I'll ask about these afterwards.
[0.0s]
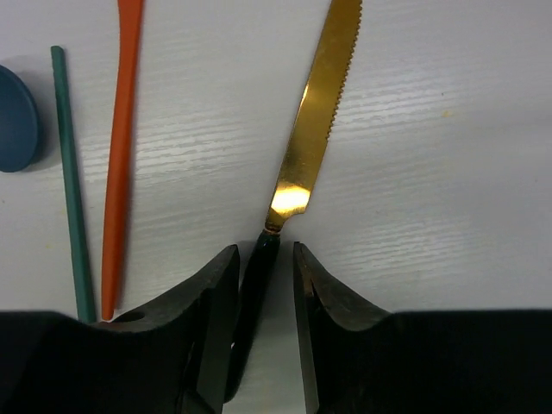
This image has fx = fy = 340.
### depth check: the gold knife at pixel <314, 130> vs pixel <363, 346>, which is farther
The gold knife at pixel <314, 130>.

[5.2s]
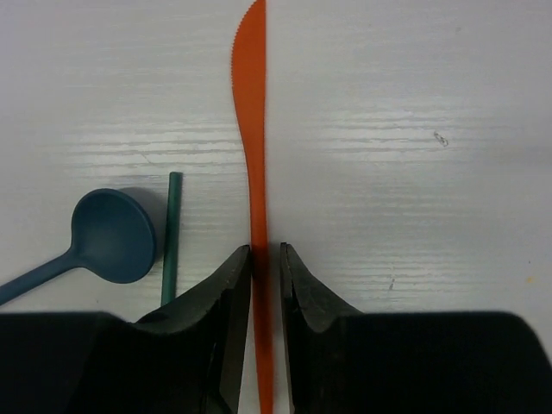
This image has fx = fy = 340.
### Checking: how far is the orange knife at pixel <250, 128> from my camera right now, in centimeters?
14.5 centimeters.

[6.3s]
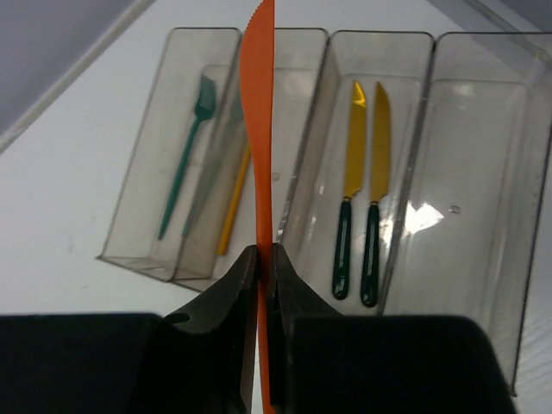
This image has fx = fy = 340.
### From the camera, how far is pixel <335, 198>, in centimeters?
30.1 centimeters.

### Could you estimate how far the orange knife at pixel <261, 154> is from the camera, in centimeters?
13.9 centimeters.

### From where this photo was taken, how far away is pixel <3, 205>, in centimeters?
43.9 centimeters.

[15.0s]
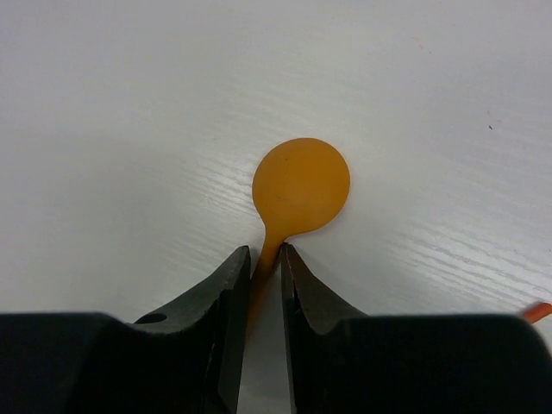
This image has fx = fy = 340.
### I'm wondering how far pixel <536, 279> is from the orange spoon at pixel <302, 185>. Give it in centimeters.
9.9 centimeters.

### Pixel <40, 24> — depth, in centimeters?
16.7 centimeters.

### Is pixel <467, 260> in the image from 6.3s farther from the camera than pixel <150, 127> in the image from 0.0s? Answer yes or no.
Yes.

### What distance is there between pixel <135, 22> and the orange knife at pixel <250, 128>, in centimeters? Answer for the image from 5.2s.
6.5 centimeters.

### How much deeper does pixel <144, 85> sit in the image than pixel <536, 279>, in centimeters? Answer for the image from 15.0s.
2.6 centimeters.

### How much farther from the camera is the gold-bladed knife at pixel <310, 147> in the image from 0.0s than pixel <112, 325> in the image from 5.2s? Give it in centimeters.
11.0 centimeters.

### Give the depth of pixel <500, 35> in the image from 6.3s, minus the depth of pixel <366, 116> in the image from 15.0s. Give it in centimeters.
8.7 centimeters.

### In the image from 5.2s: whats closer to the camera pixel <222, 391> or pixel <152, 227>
Pixel <222, 391>.

